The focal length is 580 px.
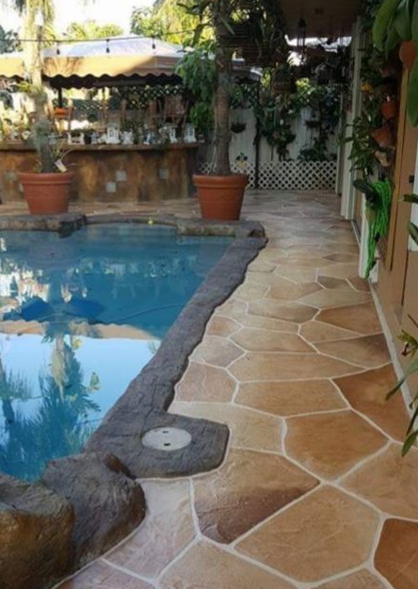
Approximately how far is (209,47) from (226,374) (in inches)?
194

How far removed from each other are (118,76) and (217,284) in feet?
22.9

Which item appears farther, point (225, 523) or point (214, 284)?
point (214, 284)

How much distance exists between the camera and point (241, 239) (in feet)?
20.7

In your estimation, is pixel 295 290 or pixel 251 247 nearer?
pixel 295 290

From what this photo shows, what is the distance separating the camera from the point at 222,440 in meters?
2.42

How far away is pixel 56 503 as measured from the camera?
5.48 feet

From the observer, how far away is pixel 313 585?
169cm

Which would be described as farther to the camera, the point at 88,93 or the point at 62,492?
the point at 88,93

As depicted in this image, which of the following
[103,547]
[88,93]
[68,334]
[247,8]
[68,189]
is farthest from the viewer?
[88,93]

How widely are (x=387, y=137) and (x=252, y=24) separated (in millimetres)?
2767

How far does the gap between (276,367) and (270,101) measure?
8671mm

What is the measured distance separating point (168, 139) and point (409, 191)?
23.3 feet

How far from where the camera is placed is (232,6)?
19.3 ft

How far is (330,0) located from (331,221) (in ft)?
8.69

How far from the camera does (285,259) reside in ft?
18.5

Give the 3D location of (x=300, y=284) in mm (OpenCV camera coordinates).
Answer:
(756, -86, 4815)

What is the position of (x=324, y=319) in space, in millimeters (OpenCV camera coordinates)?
(779, 171, 3956)

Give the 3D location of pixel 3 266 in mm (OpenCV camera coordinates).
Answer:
(-2198, -302, 6191)

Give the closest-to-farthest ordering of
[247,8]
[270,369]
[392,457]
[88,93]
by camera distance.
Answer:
1. [392,457]
2. [270,369]
3. [247,8]
4. [88,93]

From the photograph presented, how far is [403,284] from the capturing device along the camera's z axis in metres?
3.26

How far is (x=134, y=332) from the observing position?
4364mm

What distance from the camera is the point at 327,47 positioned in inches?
368
